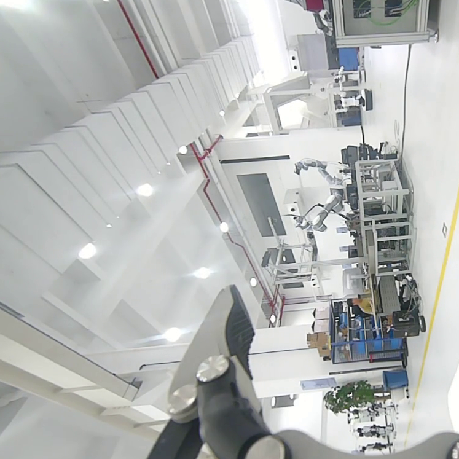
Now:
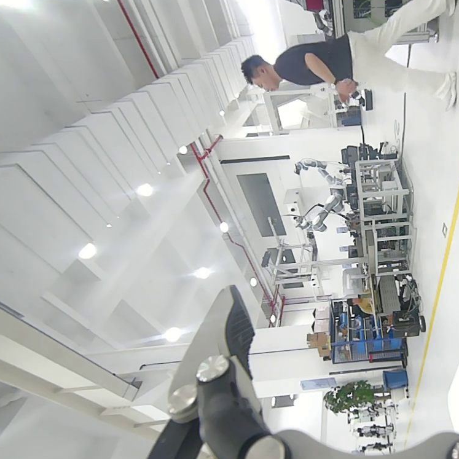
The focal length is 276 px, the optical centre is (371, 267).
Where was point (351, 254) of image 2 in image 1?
[351, 254]
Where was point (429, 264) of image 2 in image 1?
[429, 264]
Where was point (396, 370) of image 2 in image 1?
[396, 370]
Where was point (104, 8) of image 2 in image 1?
[104, 8]
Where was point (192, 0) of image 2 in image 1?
[191, 0]
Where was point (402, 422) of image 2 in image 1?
[402, 422]
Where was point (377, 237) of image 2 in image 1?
[377, 237]
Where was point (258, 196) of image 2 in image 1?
[258, 196]
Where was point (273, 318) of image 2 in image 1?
[273, 318]
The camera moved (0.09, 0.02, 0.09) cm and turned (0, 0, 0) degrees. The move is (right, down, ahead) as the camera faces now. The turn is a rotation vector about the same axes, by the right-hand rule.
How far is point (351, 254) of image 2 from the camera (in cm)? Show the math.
In image 1: (351, 254)
Lens distortion: small
Without the rotation = (351, 254) rotated by (0, 0, 0) degrees = (351, 254)
Disparity in x = 351 - 351 = 0 px, too small to triangulate
Depth by eye ~ 480.8 cm
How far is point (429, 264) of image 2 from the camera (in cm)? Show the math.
In image 1: (429, 264)
Lens distortion: small
Without the rotation = (429, 264) rotated by (0, 0, 0) degrees = (429, 264)
Disparity in x = 429 - 429 = 0 px, too small to triangulate
Depth by eye ~ 350.8 cm
